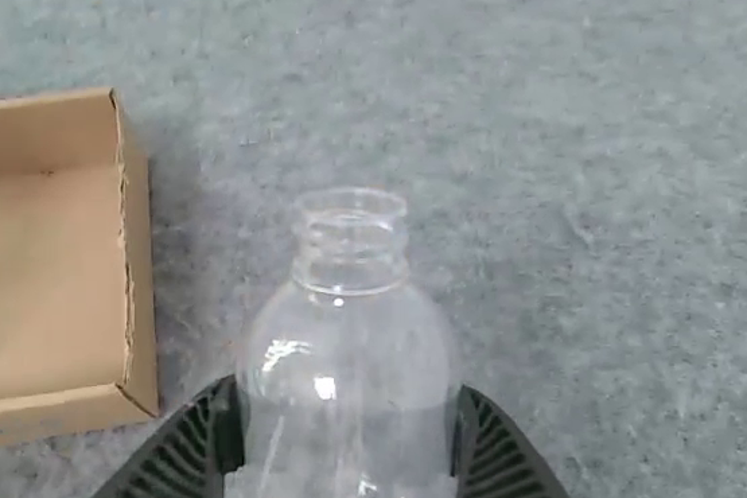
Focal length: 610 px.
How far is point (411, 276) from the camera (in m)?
0.305
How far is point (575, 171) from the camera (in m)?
0.325
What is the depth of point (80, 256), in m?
0.319
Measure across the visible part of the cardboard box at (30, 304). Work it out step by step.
Real size ≈ 16.1 cm
Endpoints: (21, 99), (36, 438)
Size in the image = sqrt((36 - 21)^2 + (438 - 99)^2) = 339 px
